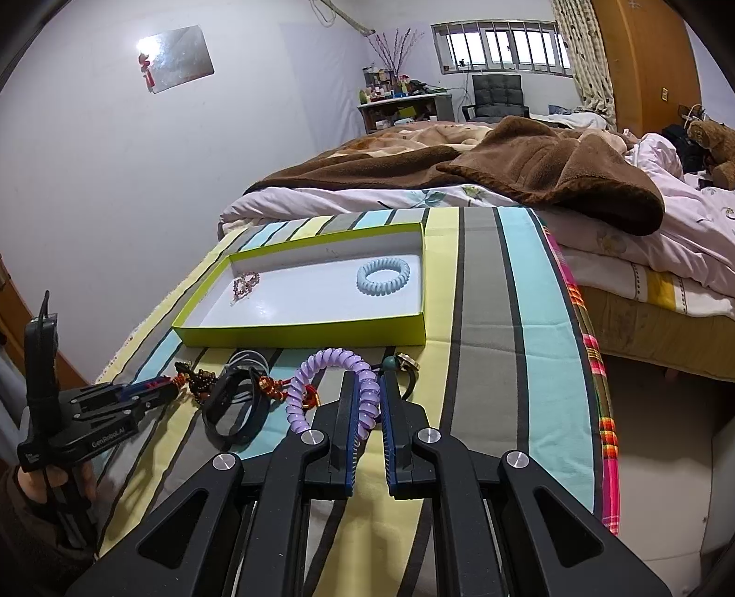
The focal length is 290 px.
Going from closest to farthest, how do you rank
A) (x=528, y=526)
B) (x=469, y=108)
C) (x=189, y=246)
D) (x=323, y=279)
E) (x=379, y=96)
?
(x=528, y=526)
(x=323, y=279)
(x=189, y=246)
(x=469, y=108)
(x=379, y=96)

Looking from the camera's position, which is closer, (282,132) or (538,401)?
(538,401)

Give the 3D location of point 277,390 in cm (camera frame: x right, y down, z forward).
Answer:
(-7.0, 7.1, 20.6)

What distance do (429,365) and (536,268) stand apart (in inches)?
6.14

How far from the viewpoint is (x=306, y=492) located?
6.2 centimetres

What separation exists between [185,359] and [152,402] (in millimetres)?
95

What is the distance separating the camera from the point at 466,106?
1842 millimetres

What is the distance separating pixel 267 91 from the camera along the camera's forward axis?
1373 millimetres

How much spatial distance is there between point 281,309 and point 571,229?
503 mm

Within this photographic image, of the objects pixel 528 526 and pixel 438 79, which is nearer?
pixel 528 526

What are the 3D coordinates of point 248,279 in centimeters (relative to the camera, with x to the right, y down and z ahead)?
(-16.5, -2.8, 37.1)

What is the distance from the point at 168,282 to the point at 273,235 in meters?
1.092

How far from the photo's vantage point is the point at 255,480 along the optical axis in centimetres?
6.2

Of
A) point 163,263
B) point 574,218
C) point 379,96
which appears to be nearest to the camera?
point 574,218

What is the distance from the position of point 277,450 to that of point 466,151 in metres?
0.858

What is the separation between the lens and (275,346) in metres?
0.253

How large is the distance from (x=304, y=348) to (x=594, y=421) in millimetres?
238

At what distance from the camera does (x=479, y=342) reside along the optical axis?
208 millimetres

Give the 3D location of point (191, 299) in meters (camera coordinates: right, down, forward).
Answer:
(-0.221, 0.000, 0.311)

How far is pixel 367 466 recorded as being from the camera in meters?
0.154

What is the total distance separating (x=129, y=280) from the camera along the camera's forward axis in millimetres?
990

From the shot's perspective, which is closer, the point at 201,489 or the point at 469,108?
the point at 201,489

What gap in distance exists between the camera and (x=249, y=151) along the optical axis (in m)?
1.413
